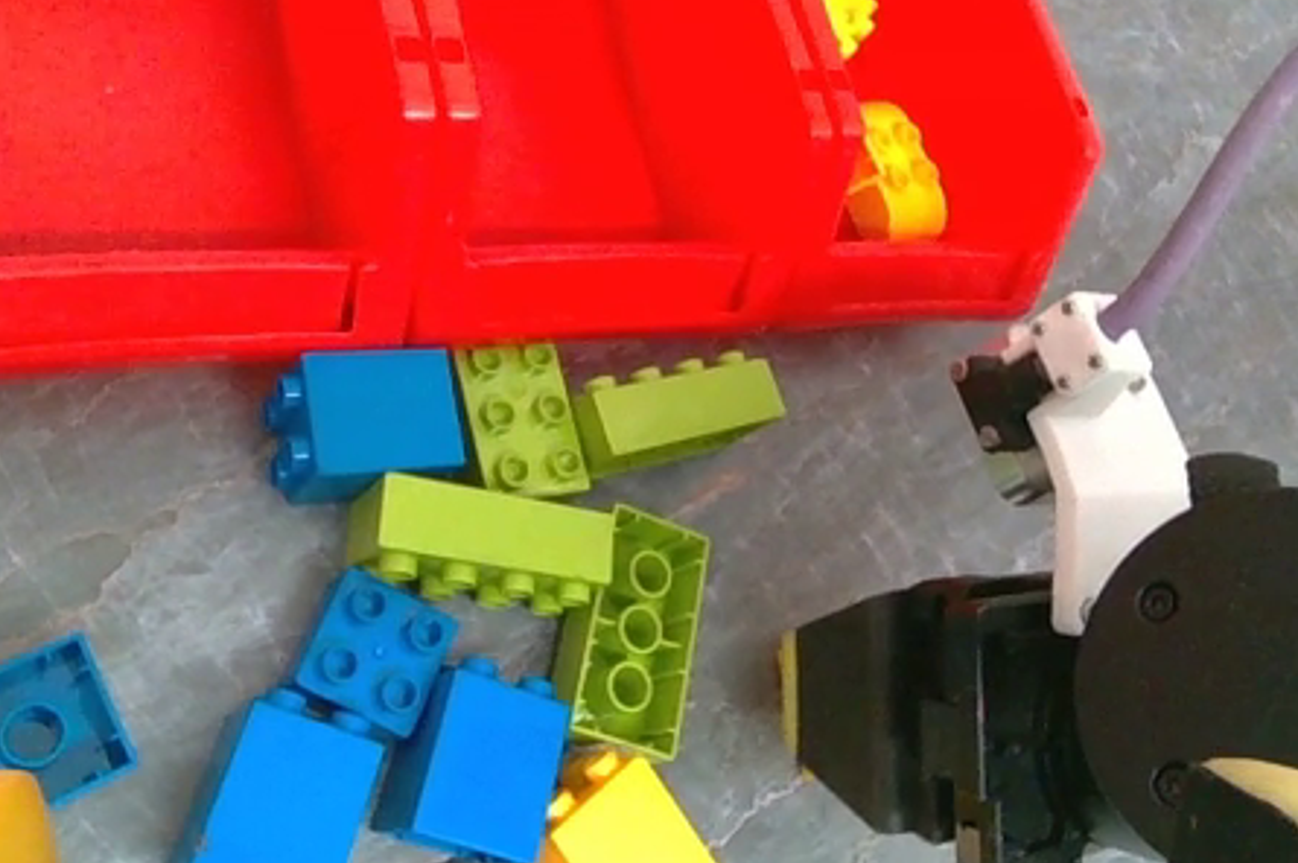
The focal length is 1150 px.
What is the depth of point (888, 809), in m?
0.281
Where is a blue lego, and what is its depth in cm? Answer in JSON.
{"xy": [471, 782], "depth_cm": 26.6}
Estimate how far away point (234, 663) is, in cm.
28.1
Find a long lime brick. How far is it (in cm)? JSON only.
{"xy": [657, 418], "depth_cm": 32.5}
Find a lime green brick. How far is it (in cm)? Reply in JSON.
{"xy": [482, 543], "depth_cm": 28.6}
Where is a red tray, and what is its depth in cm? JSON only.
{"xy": [263, 24], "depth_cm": 34.1}
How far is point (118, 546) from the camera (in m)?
0.277
